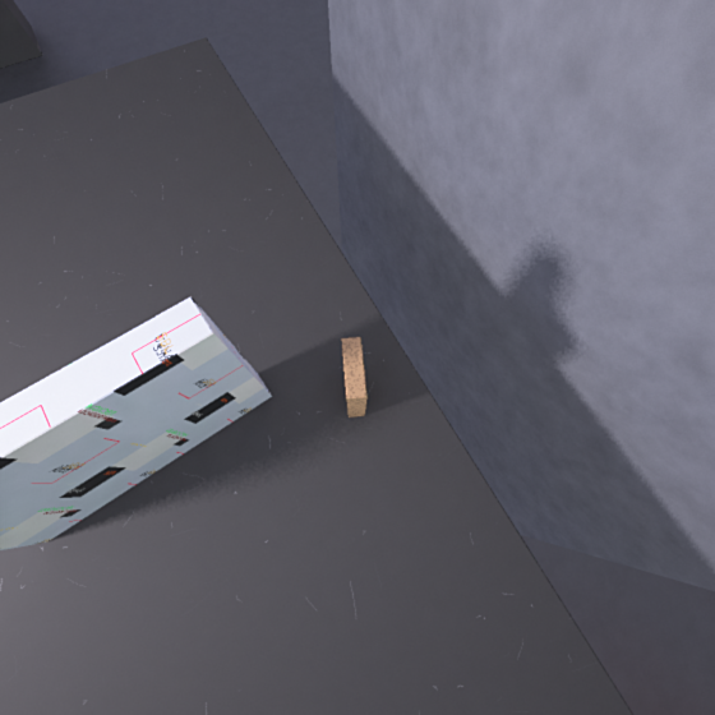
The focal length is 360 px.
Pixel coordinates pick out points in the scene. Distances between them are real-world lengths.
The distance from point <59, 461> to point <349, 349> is 0.222 meters.
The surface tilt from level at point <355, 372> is 0 deg.
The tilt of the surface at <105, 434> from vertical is 0 deg.
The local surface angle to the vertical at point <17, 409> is 90 deg.
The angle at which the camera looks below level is 70 deg.
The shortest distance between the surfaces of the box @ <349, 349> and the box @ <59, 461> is 0.081 meters.
